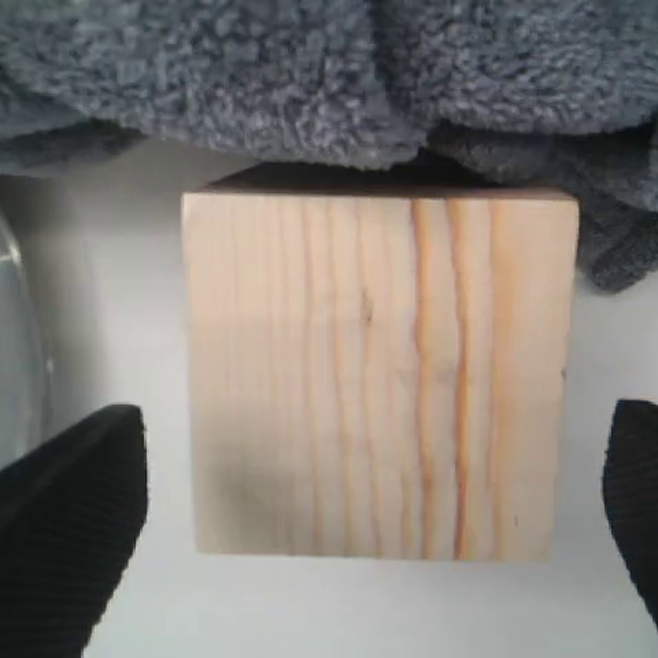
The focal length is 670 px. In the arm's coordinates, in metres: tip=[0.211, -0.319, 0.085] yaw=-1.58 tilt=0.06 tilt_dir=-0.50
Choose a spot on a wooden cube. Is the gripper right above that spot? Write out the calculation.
Wooden cube: at (381, 377)
Spot straight below the gripper: (376, 418)
Offset right in the image ≈ 0.001 m
Offset up in the image ≈ 0.009 m
Image right, in the arm's axes = (cos(yaw), sin(yaw)) = (cos(-1.58), sin(-1.58)) = (-0.009, -1.000)
Image up, in the arm's axes = (-sin(yaw), cos(yaw)) = (1.000, -0.009)
Move = offset right * image right + offset up * image up = 0.001 * (-0.009, -1.000) + 0.009 * (1.000, -0.009) = (0.009, -0.001) m
Target = tip + move = (0.211, -0.319) + (0.009, -0.001) = (0.220, -0.320) m
Distance to move = sqrt(0.009^2 + (-0.001)^2) = 0.009 m
Lined up (within 0.02 m)? 0.009 < 0.02, so yes
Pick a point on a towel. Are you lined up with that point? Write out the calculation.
Towel: at (374, 82)
Spot straight below the gripper: (376, 418)
Offset right in the image ≈ -0.002 m
Offset up in the image ≈ 0.067 m
Image right, in the arm's axes = (cos(yaw), sin(yaw)) = (cos(-1.58), sin(-1.58)) = (-0.009, -1.000)
Image up, in the arm's axes = (-sin(yaw), cos(yaw)) = (1.000, -0.009)
Move = offset right * image right + offset up * image up = -0.002 * (-0.009, -1.000) + 0.067 * (1.000, -0.009) = (0.067, 0.001) m
Target = tip + move = (0.211, -0.319) + (0.067, 0.001) = (0.278, -0.318) m
Distance to move = sqrt(0.067^2 + 0.001^2) = 0.067 m
Lined up (within 0.02 m)? 0.067 >= 0.02, so no
